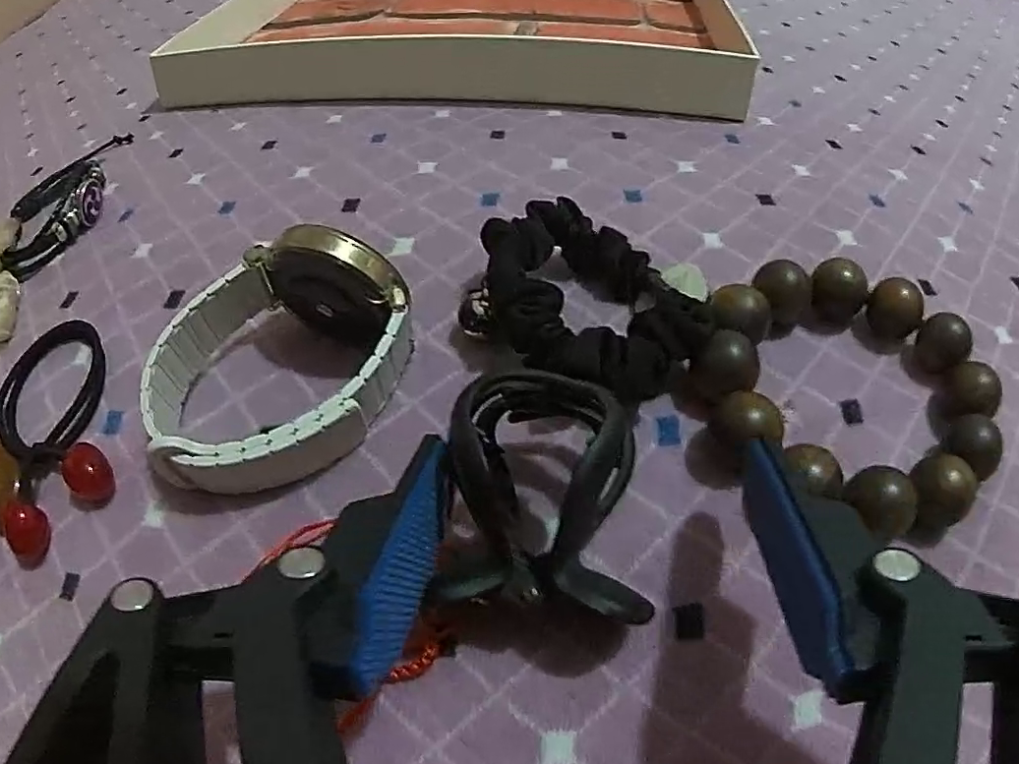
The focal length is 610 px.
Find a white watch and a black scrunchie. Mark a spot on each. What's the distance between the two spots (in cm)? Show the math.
White watch: pixel (323, 275), depth ≈ 14.7 cm
Black scrunchie: pixel (633, 364), depth ≈ 14.7 cm
Difference across the image ≈ 8.2 cm
Depth difference = 14.7 - 14.7 = 0.0 cm
Total distance = sqrt(difference across the image^2 + depth difference^2) = sqrt(8.2^2 + 0.0^2) = 8.2 cm
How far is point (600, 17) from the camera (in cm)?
39.1
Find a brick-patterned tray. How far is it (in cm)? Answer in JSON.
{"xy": [629, 44], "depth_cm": 26.2}
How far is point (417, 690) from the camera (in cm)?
10.4
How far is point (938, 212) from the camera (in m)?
0.240
